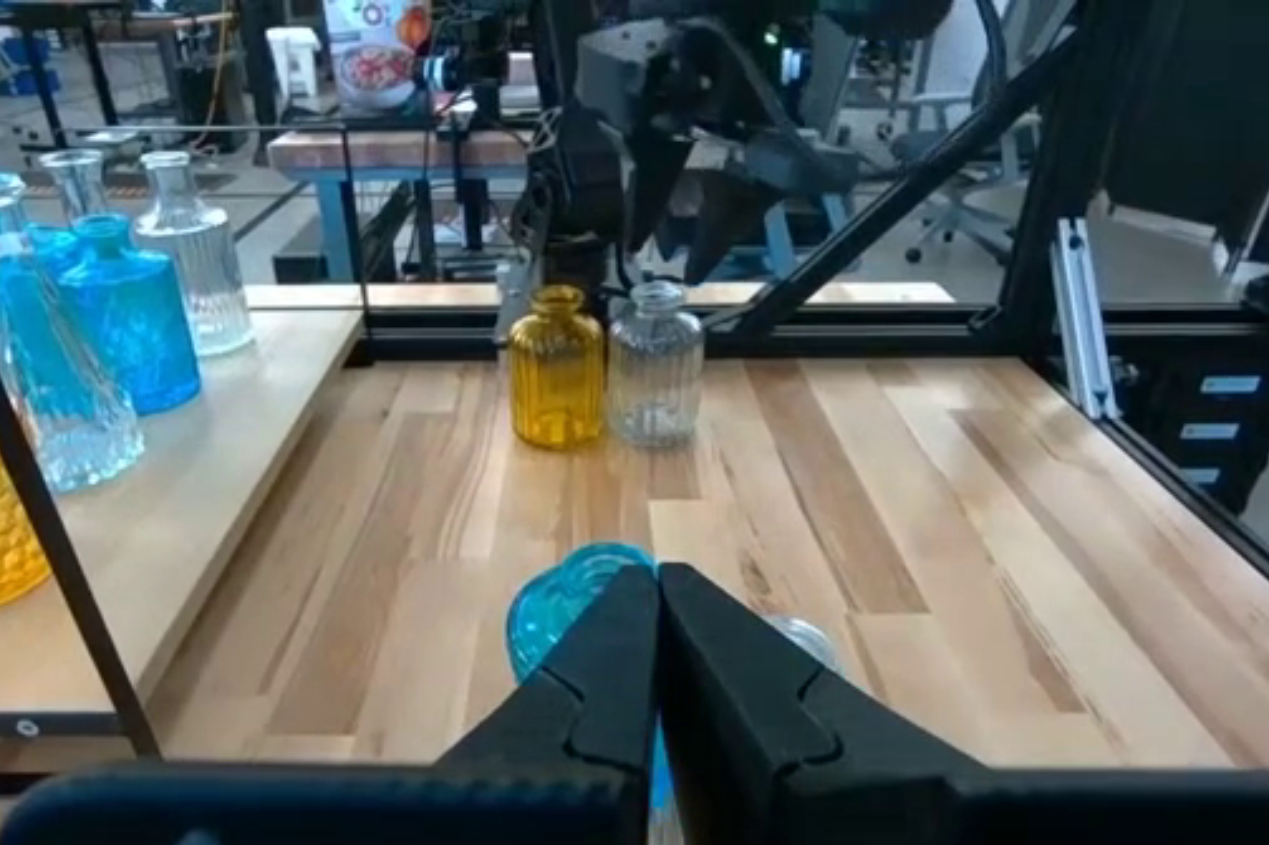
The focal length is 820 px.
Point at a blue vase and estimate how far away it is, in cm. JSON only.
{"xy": [119, 288], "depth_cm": 45.7}
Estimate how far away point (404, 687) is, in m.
0.361
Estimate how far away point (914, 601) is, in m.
0.407
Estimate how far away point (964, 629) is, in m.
0.390
